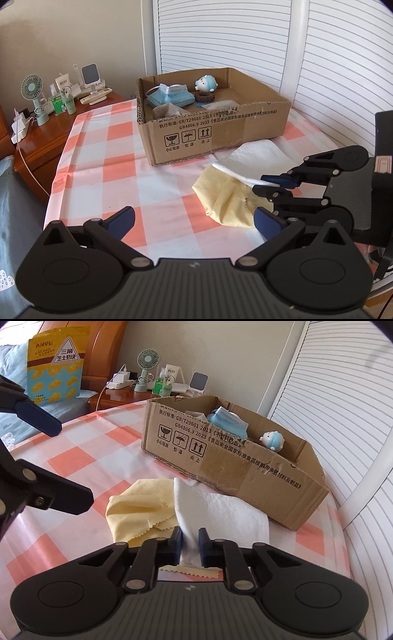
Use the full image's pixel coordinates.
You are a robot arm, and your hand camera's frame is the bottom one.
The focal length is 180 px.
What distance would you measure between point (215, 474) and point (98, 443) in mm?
183

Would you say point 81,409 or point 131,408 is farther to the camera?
point 81,409

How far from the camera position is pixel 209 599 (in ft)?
0.160

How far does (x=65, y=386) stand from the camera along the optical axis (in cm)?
50.4

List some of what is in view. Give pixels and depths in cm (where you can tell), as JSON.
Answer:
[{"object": "yellow cloth", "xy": [138, 503], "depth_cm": 15.7}, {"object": "snack bag", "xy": [55, 362]}, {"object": "white cloth", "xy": [216, 509], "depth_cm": 18.8}, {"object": "cardboard box", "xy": [245, 473], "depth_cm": 20.2}]

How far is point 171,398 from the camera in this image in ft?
0.838

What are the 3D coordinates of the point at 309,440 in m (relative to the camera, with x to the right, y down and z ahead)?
(0.420, -0.172, 0.529)

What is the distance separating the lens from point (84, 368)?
0.627 m

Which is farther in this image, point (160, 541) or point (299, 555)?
point (299, 555)

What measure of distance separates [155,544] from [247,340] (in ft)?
3.411

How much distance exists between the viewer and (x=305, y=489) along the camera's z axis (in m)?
0.174

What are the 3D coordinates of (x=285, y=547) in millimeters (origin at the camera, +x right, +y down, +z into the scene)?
(114, 69, 190)

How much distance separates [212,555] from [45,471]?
9.3cm

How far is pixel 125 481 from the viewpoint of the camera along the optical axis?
0.209 meters

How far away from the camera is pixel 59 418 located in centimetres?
46.4

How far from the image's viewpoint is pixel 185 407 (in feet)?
1.008

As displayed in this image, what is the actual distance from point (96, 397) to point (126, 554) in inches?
27.42

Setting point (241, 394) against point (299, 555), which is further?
point (241, 394)
